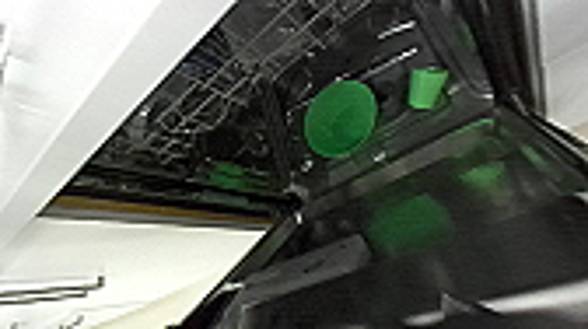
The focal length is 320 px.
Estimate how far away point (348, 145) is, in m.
0.734
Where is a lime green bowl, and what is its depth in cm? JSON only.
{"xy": [341, 120], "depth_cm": 73.4}
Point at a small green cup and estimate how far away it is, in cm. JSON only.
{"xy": [428, 78], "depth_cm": 62.9}
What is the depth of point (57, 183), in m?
0.344
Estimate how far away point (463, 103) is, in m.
0.611
